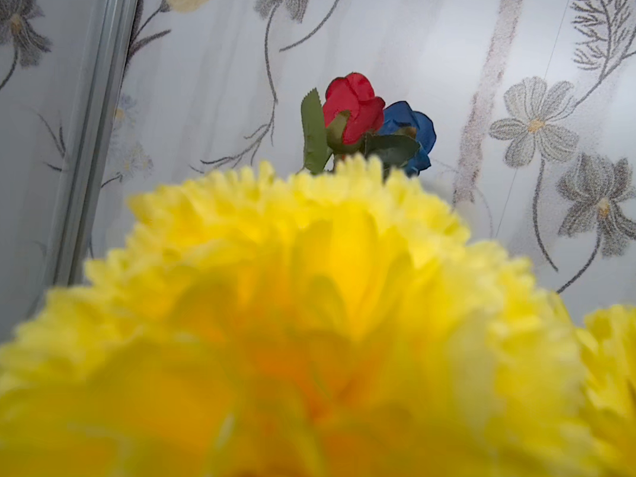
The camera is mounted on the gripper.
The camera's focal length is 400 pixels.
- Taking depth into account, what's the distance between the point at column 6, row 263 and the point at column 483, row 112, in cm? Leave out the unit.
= 66.6
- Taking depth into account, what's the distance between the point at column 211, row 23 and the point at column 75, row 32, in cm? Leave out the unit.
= 18.6
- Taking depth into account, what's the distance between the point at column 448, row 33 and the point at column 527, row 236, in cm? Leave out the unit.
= 24.4
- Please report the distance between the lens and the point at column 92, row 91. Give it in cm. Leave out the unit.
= 62.2
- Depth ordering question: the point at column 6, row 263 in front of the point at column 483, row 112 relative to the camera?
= no
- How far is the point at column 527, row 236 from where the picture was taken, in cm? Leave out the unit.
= 43.8
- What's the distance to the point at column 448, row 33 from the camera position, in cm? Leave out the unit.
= 45.7
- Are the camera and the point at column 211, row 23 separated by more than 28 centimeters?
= yes
